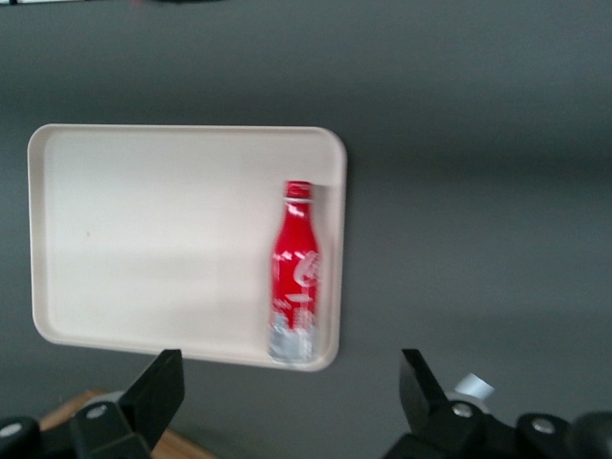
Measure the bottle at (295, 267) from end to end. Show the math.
Physical size ≈ 20.2 cm
Endpoints: (292, 362), (298, 181)
Size in pixels = sqrt((298 - 292)^2 + (362 - 181)^2) = 181 px
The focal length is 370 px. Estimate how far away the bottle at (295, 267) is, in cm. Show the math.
Depth = focal length * physical size / size in pixels = 370 * 20.2 / 181 = 41.3 cm
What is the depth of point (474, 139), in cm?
38.4
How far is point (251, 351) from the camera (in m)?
0.43
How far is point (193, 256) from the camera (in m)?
0.43
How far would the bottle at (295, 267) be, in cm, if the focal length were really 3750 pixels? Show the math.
Depth = focal length * physical size / size in pixels = 3750 * 20.2 / 181 = 418.5 cm
